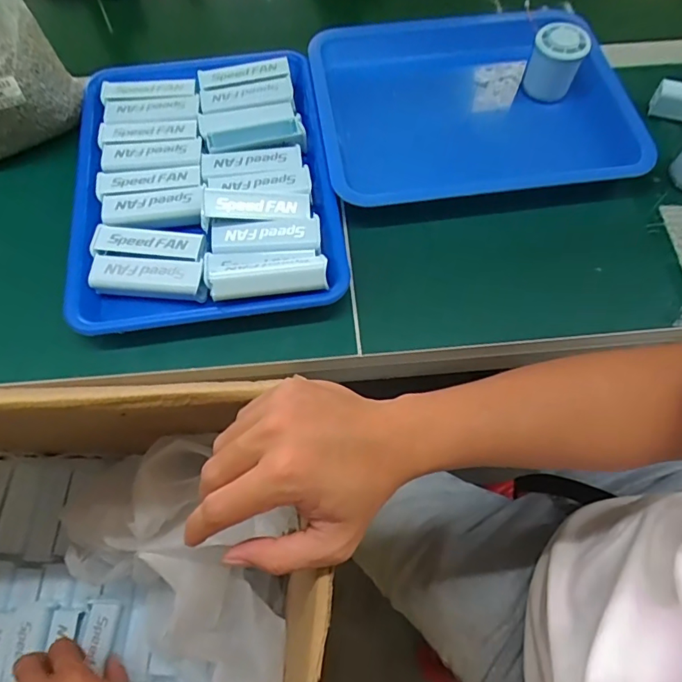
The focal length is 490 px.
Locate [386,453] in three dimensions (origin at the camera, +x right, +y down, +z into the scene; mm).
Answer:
(25, 62, 273)

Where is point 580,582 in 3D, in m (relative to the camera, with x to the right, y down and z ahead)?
(0.186, 0.188, 0.384)

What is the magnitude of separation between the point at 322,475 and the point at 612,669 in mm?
180

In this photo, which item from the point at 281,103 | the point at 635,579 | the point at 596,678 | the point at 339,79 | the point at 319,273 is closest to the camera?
the point at 596,678

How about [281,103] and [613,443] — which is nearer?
[613,443]

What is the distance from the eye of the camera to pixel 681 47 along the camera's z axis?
61.3 centimetres

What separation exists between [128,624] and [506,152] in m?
0.705

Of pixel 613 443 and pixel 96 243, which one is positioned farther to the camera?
pixel 96 243

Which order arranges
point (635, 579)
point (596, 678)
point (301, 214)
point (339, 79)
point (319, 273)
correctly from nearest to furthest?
point (596, 678) → point (635, 579) → point (319, 273) → point (301, 214) → point (339, 79)

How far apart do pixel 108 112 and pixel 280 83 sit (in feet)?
0.625

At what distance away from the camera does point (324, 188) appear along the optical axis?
19.29 inches

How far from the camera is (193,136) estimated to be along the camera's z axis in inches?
20.27

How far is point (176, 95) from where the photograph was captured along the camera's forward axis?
54.1 cm

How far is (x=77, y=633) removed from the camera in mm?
496

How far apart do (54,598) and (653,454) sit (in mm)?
581

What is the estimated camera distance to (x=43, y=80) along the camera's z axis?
503mm

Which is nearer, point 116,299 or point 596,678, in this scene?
point 596,678

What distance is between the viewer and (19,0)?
482 mm

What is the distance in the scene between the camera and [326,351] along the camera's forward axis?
0.470 meters

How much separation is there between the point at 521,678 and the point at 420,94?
25.12 inches

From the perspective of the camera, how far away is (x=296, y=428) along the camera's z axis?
0.257 m

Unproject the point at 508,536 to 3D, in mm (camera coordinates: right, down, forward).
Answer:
(173, 203, 512)

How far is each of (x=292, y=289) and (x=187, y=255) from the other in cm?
10.6
